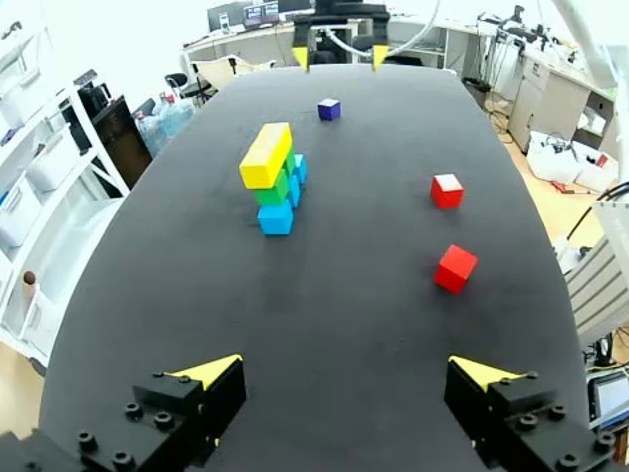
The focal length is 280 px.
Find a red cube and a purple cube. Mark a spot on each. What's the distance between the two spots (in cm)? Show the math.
Red cube: at (456, 265), depth ~ 25.1 cm
Purple cube: at (329, 107), depth ~ 45.1 cm
Gap across the image ~ 31.0 cm
Depth gap = 45.1 - 25.1 = 20.0 cm
Distance = sqrt(gap across the image**2 + depth gap**2) = sqrt(31.0**2 + 20.0**2) = 36.9 cm
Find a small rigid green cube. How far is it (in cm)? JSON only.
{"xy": [273, 196], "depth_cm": 29.0}
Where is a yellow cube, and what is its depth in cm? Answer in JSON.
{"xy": [265, 158], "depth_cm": 26.1}
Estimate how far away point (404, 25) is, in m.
2.005
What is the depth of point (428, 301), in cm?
26.3
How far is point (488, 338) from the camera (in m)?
0.235
